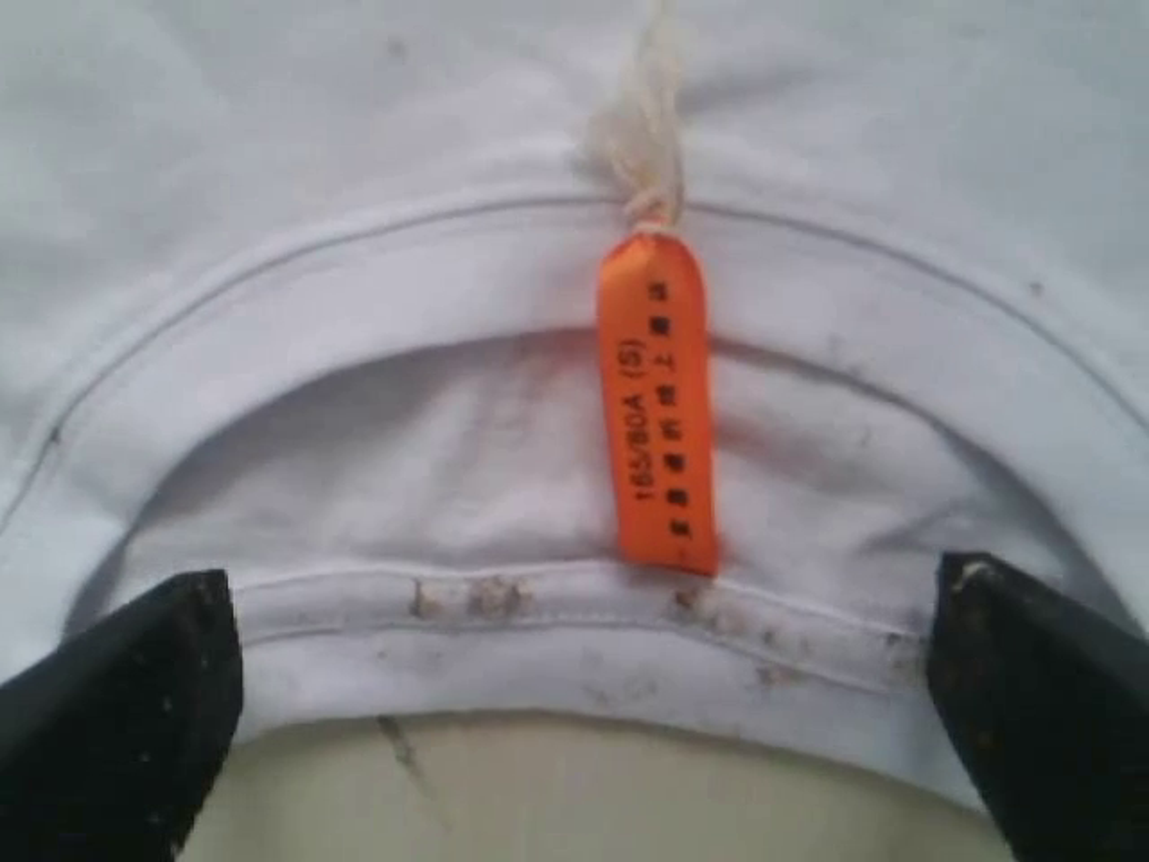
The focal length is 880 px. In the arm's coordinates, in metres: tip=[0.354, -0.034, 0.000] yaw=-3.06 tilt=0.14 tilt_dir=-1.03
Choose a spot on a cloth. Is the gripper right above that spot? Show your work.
Cloth: pixel (309, 232)
Spot straight below the gripper: (587, 580)
Error right in the picture: about -0.040 m
Error up in the picture: about 0.051 m
Picture right, in the arm's axes = (cos(yaw), sin(yaw)) = (cos(-3.06), sin(-3.06)) = (-0.997, -0.082)
Picture up, in the arm's axes = (-sin(yaw), cos(yaw)) = (0.082, -0.997)
Move = error right * picture right + error up * picture up = -0.040 * (-0.997, -0.082) + 0.051 * (0.082, -0.997) = (0.044, -0.048) m
New position = tip + move = (0.354, -0.034) + (0.044, -0.048) = (0.398, -0.082) m
Length of the move = sqrt(0.044^2 + (-0.048)^2) = 0.065 m
Lined up (within 0.02 m)? 0.065 >= 0.02, so no
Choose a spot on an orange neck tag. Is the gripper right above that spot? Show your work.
Orange neck tag: pixel (652, 291)
Spot straight below the gripper: (587, 580)
Error right in the picture: about 0.009 m
Error up in the picture: about 0.044 m
Picture right, in the arm's axes = (cos(yaw), sin(yaw)) = (cos(-3.06), sin(-3.06)) = (-0.997, -0.082)
Picture up, in the arm's axes = (-sin(yaw), cos(yaw)) = (0.082, -0.997)
Move = error right * picture right + error up * picture up = 0.009 * (-0.997, -0.082) + 0.044 * (0.082, -0.997) = (-0.005, -0.045) m
New position = tip + move = (0.354, -0.034) + (-0.005, -0.045) = (0.349, -0.079) m
Length of the move = sqrt((-0.005)^2 + (-0.045)^2) = 0.045 m
Lined up (within 0.02 m)? 0.045 >= 0.02, so no
